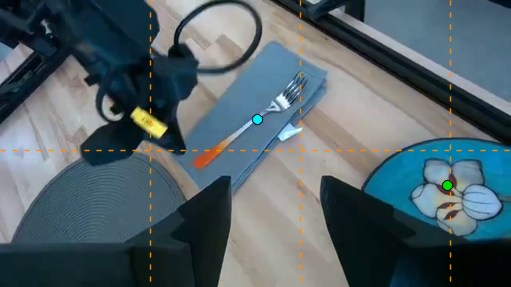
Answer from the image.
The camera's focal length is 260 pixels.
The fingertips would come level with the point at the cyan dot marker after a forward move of 10.5 inches.
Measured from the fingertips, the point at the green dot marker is 10.2 inches away.
